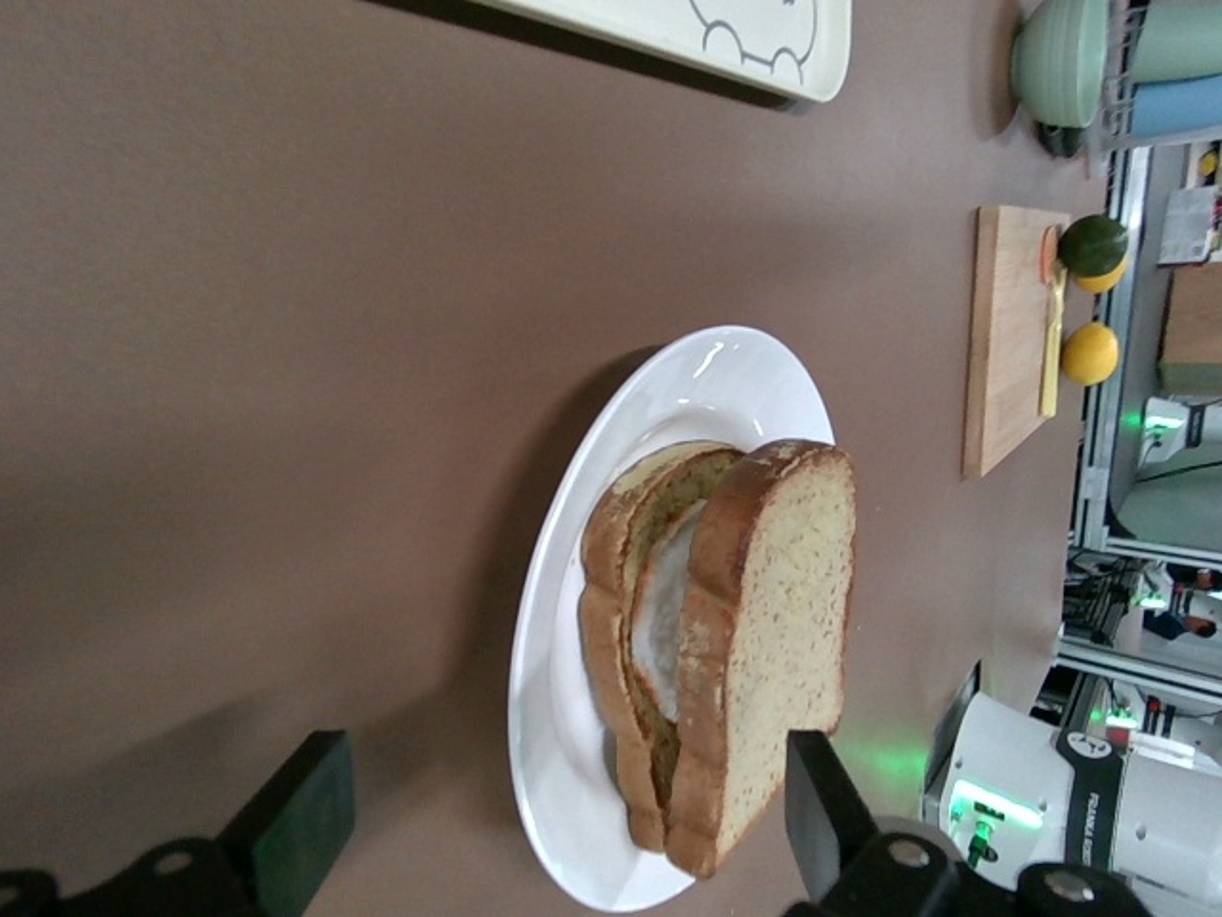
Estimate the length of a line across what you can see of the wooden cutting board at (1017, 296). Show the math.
Actual size ≈ 23.3 cm
Endpoints: (1008, 452), (1023, 208)
Size in the image = √((1023 − 1008)² + (452 − 208)²) = 244 px
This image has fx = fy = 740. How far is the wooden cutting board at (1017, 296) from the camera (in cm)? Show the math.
Depth = focal length × actual size / size in the image = 740 × 23.3 / 244 = 70.7 cm
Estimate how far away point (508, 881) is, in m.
0.265
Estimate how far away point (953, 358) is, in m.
0.609
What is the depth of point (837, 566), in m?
0.292
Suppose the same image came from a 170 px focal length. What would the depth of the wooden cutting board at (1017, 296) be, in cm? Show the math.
Depth = focal length × actual size / size in the image = 170 × 23.3 / 244 = 16.2 cm
